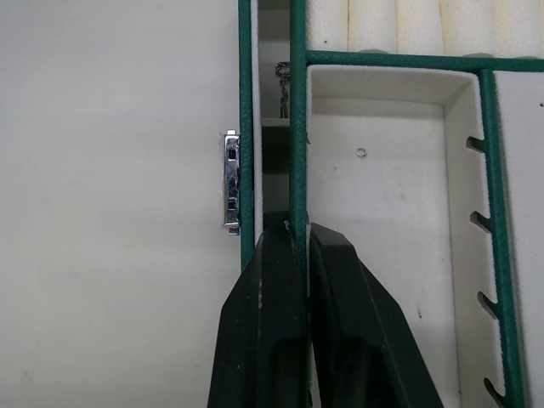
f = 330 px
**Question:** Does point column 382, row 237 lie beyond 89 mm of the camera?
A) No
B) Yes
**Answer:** B

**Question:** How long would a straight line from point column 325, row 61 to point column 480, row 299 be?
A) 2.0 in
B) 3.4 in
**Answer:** B

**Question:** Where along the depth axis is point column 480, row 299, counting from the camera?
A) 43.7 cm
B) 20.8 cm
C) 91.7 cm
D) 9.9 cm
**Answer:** D

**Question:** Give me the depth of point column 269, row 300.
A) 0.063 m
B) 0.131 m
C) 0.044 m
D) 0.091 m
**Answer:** A

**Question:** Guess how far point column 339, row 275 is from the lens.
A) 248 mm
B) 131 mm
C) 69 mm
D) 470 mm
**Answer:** C

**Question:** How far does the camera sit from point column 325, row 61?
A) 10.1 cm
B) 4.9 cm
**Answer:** A

